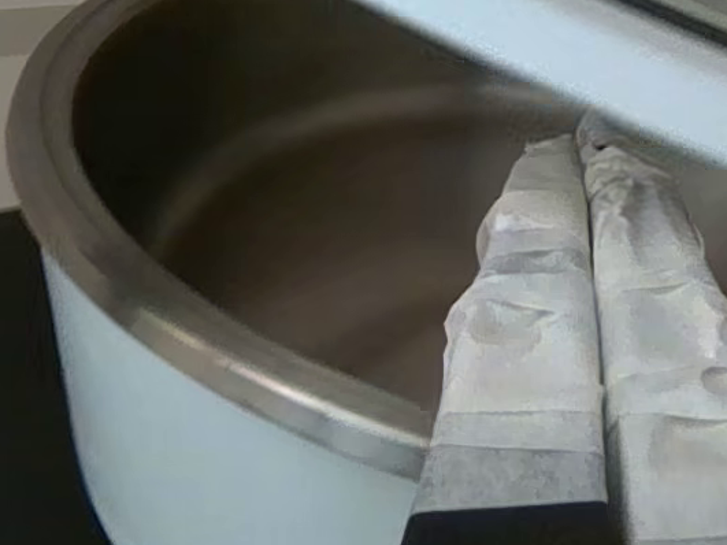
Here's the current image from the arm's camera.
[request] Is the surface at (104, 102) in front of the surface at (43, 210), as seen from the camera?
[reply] no
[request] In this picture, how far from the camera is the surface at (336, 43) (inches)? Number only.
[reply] 15.0
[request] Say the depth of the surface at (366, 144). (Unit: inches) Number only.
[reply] 15.6
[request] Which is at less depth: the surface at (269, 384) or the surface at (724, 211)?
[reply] surface at (269, 384)
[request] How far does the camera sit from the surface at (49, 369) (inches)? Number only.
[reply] 12.5
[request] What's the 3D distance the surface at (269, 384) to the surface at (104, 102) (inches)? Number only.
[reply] 6.2
